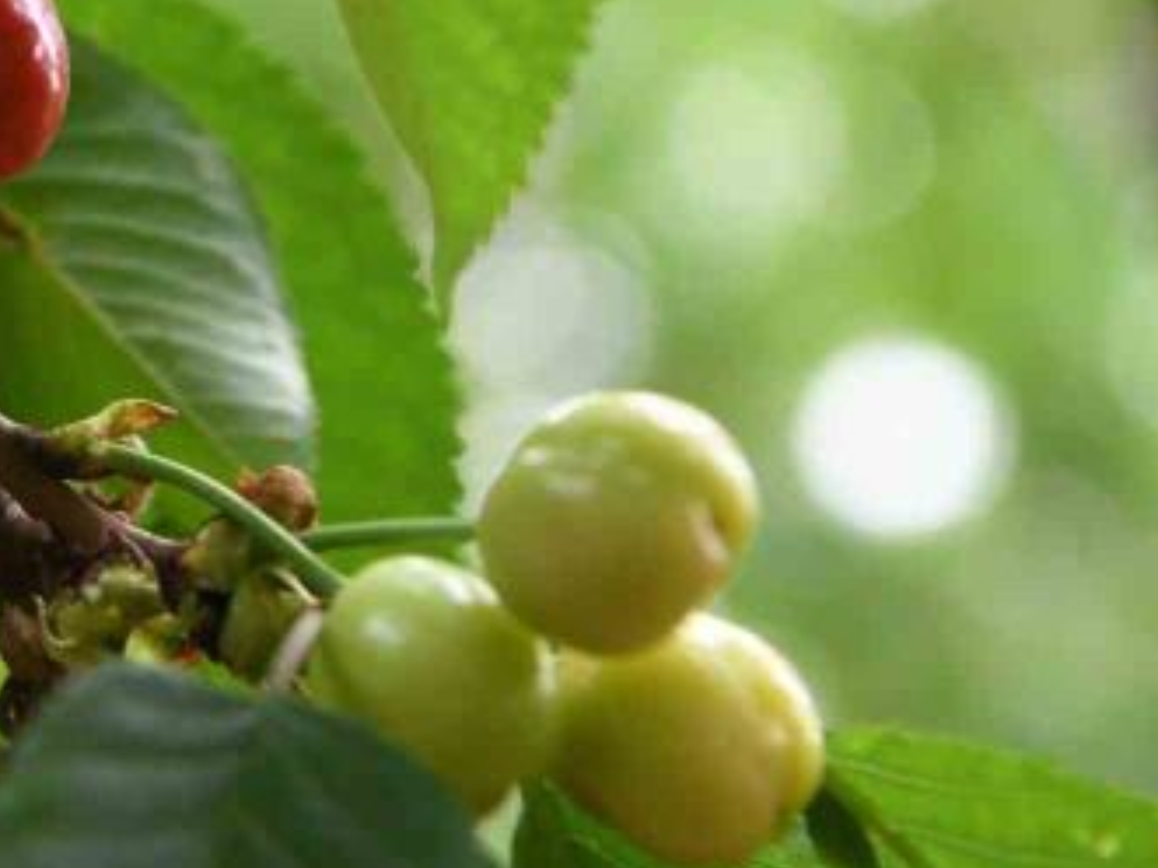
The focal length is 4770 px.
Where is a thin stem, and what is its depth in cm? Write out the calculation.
Location: (222, 505)
Edge pixels: (99, 442), (344, 582)
Span in pixels = √((344 - 99)² + (582 - 442)²) = 282 px
Physical span ≈ 1.8 cm
Depth = focal length × physical span / span in pixels = 4770 × 1.8 / 282 = 30.4 cm
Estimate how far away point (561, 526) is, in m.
0.290
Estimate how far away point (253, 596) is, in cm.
30.2
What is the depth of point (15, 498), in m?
0.317
